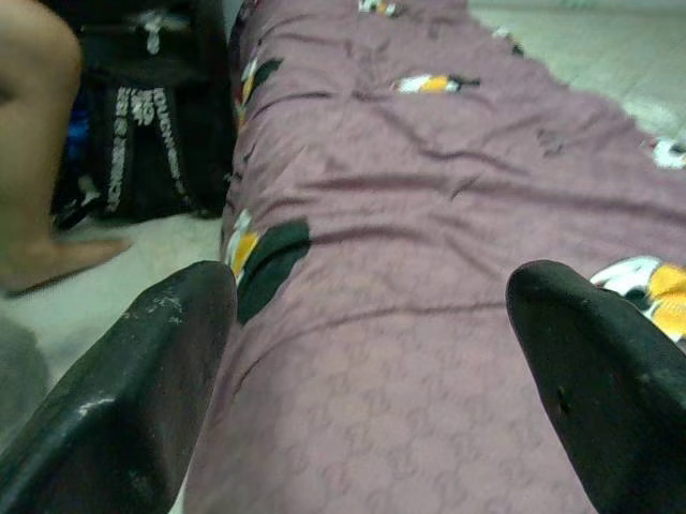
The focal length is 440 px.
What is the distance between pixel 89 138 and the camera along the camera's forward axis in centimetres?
95.3

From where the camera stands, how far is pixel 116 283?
2.910ft

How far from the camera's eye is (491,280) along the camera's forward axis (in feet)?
1.031

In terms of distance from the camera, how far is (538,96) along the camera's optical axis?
626mm

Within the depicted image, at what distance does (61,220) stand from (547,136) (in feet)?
3.265

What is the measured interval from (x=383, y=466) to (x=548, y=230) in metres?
0.243

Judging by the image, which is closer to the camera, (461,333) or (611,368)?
(611,368)

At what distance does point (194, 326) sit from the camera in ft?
0.244

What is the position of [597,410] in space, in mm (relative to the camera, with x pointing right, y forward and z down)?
(39, 68, 24)

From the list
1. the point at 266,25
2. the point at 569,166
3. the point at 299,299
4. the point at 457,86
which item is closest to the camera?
the point at 299,299

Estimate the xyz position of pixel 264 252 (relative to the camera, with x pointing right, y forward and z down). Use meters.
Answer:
(-0.071, 0.375, -0.004)

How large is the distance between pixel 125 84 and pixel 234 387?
820mm

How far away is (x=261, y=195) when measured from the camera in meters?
0.440

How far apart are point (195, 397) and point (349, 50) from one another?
2.651 ft

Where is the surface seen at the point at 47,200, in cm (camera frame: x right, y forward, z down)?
(-54.3, 78.5, -10.1)

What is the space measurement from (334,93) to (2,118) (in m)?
0.522

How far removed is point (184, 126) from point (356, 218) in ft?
2.415

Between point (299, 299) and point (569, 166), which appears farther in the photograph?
point (569, 166)

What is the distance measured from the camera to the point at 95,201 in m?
0.992

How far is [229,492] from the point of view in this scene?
26.0cm

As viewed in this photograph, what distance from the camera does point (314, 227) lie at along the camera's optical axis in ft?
1.214

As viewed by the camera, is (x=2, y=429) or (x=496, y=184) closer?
(x=496, y=184)

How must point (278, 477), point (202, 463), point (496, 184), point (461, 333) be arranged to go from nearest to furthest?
1. point (278, 477)
2. point (461, 333)
3. point (202, 463)
4. point (496, 184)
